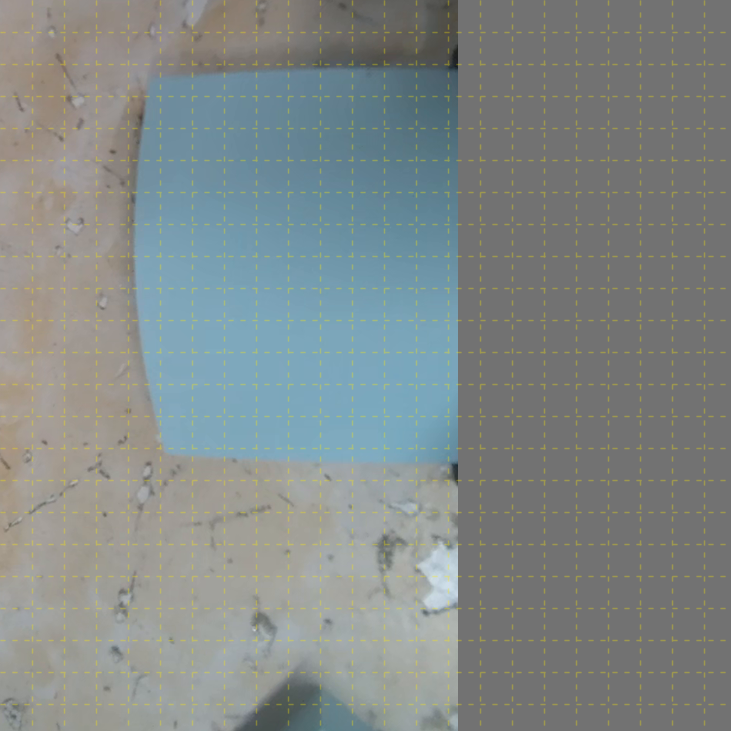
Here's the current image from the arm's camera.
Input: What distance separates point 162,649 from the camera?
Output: Approx. 12.5 cm
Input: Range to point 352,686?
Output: Approx. 11.9 cm
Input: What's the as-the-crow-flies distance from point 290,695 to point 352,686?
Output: Approx. 1.2 cm
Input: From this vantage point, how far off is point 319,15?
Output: Approx. 9.7 cm
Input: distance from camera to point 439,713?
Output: Approx. 11.6 cm
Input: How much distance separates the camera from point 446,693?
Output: Approx. 11.5 cm
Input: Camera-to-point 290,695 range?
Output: Approx. 12.1 cm
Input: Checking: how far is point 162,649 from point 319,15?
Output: Approx. 14.0 cm
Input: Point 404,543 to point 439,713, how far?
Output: Approx. 3.3 cm
